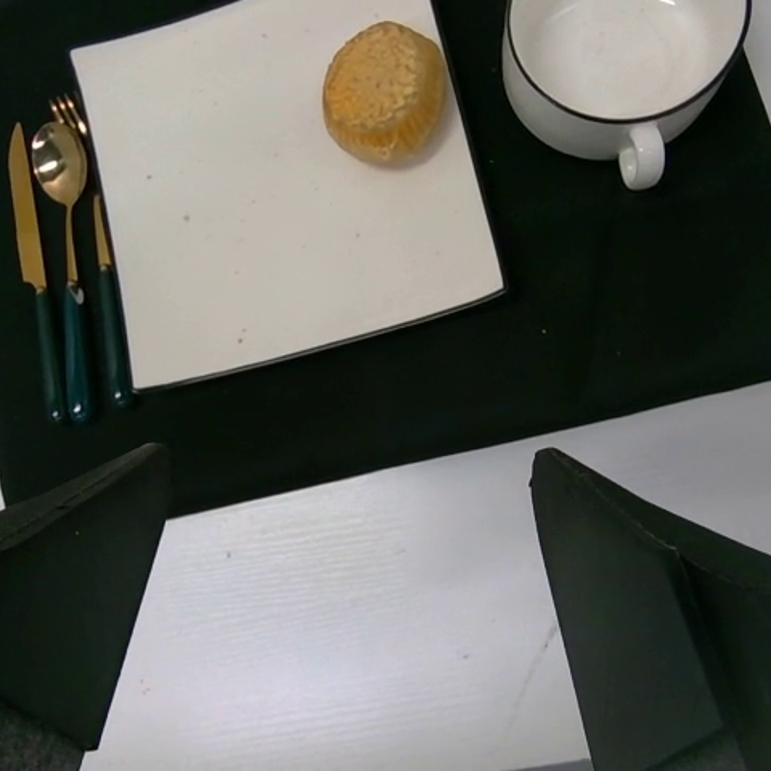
> In the approach direction, what's the distance between the fingertips and the white cup seen at x=609, y=79, in metres? Leave out the unit.
0.249
> Tool tip moves 0.3 m along its heading. Still short of the bread seen at x=384, y=87 afterwards? Write 1 for yes and 0 for no.
0
> I'm aiming for the bread seen at x=384, y=87: left or right from here?
right
> left/right distance from the fingertips to the white cup seen at x=609, y=79
(Unit: metres)
right by 0.127
